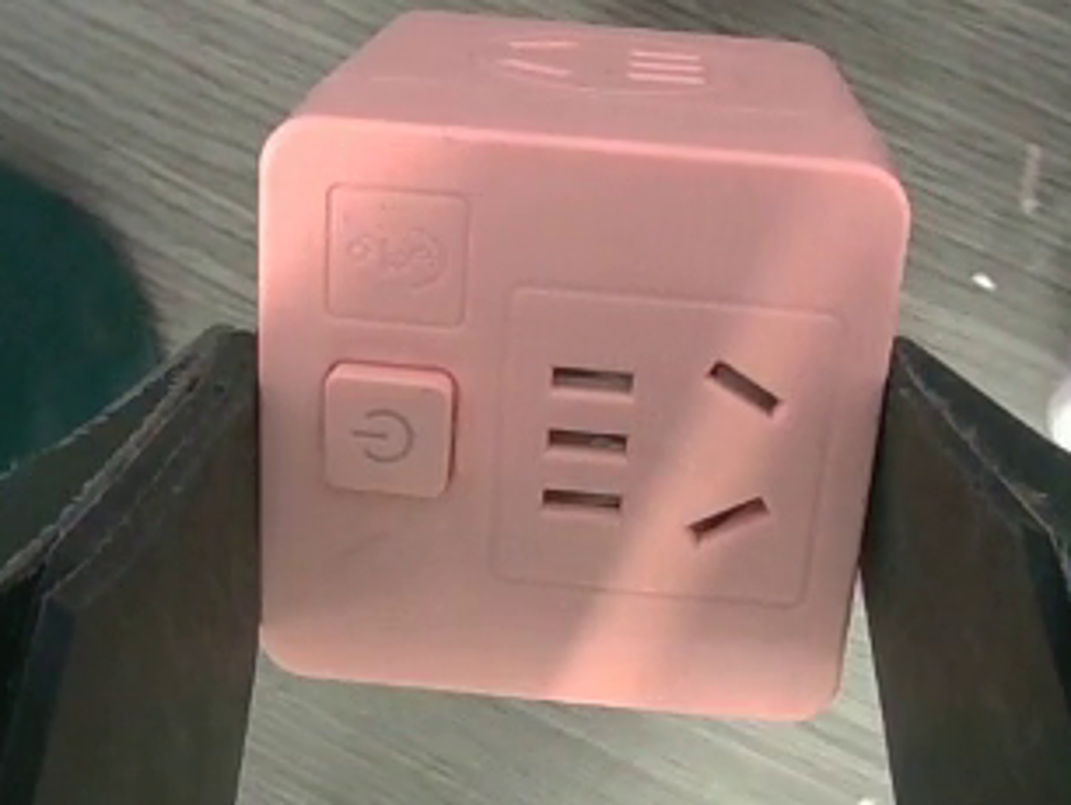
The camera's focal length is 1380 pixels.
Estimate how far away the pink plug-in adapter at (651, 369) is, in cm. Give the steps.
Real size ≈ 5.5 cm
Opposite edges: (260, 334), (880, 391)
Apparent size = sqrt((880 - 260)^2 + (391 - 334)^2) = 623 px
Depth = focal length * real size / apparent size = 1380 * 5.5 / 623 = 12.2 cm
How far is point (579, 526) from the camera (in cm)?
12.5
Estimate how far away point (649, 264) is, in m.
0.120
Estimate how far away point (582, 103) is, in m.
0.130
